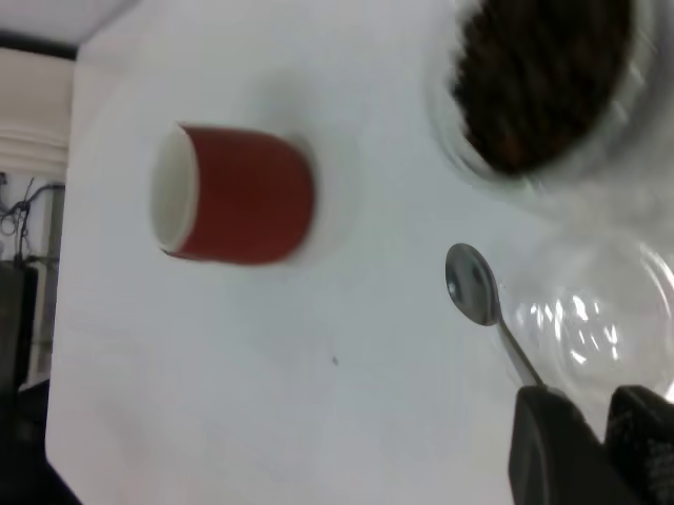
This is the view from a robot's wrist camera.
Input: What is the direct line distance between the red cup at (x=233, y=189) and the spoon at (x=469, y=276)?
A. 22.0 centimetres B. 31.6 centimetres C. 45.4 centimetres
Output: A
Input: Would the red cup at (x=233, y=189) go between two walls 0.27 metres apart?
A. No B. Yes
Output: B
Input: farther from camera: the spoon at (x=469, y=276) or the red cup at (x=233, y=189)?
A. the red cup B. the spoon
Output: A
